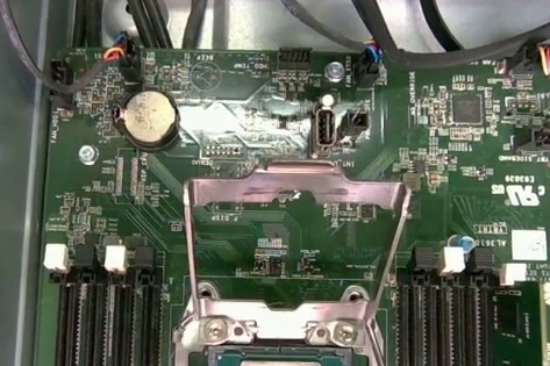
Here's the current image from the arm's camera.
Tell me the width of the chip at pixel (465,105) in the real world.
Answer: 1.2 cm
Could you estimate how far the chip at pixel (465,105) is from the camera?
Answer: 17.9 cm
